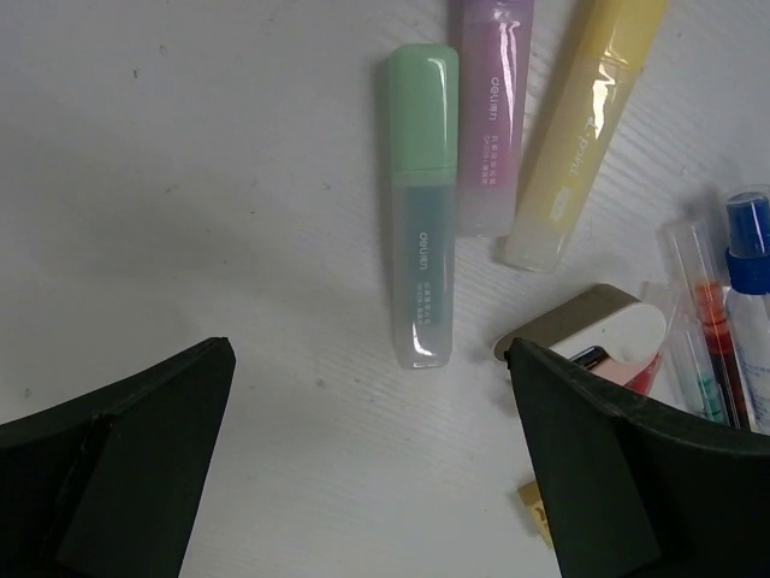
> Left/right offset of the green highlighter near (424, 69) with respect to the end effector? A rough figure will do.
right 0.02 m
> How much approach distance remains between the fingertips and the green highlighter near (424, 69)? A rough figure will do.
roughly 0.08 m
